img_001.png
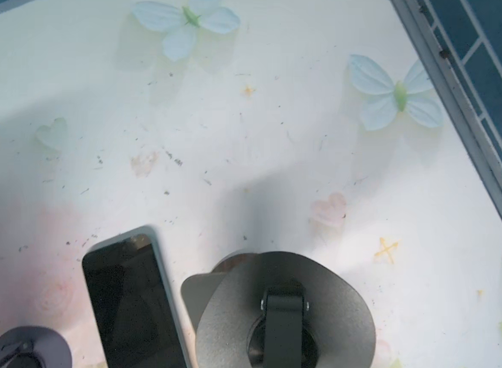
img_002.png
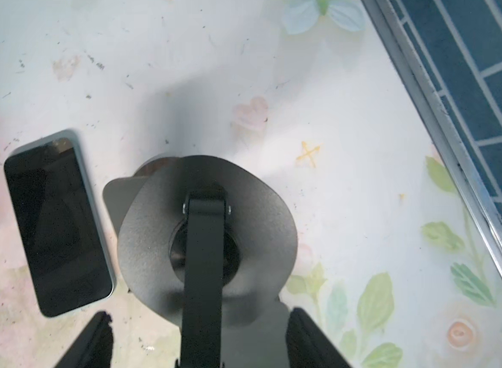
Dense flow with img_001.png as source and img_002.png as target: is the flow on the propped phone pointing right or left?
left
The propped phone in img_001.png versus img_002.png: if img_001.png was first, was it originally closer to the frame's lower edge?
yes
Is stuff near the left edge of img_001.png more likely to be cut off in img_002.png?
yes
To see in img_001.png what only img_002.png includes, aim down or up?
down
